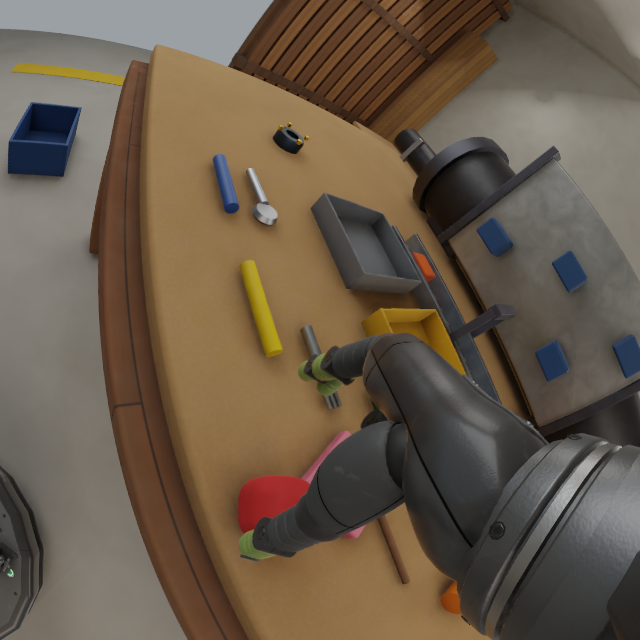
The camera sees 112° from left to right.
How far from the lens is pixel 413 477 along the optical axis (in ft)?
0.25

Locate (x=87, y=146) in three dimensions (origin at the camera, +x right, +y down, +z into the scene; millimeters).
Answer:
(-1216, -908, 1236)

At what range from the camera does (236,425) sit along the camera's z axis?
296mm

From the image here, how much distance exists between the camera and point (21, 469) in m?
0.58

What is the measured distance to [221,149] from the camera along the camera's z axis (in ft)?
1.67

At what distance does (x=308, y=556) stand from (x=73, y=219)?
1.44 metres

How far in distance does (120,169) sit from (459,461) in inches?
21.89

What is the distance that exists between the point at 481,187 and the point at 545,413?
2.088 feet

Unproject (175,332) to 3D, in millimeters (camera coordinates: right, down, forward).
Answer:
(-144, 12, 304)

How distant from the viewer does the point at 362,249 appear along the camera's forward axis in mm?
615

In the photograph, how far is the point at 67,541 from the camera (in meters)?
0.57

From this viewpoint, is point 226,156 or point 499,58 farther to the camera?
point 499,58

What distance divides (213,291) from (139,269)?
108 mm

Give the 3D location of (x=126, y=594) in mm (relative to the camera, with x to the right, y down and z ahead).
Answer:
(-557, 791, 584)

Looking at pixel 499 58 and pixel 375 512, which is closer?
pixel 375 512

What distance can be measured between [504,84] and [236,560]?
161.84 inches

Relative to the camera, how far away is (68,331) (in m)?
0.88

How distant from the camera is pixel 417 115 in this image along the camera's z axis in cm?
311.8

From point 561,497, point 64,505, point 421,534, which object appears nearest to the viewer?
point 561,497

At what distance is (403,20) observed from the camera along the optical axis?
2243mm

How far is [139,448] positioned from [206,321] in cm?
15.0

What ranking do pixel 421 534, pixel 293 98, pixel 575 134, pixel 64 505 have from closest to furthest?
pixel 421 534
pixel 64 505
pixel 293 98
pixel 575 134
